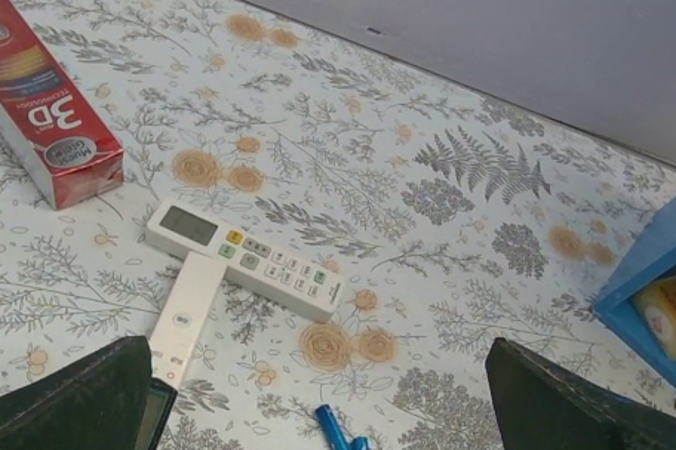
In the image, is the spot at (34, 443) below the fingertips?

Yes.

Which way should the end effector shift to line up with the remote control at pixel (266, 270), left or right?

Left, judging by the image.

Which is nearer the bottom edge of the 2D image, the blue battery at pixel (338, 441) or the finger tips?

The blue battery at pixel (338, 441) is closer to the bottom edge than the finger tips.

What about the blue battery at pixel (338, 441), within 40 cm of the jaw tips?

Yes.

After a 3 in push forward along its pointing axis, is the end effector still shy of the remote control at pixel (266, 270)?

Yes.

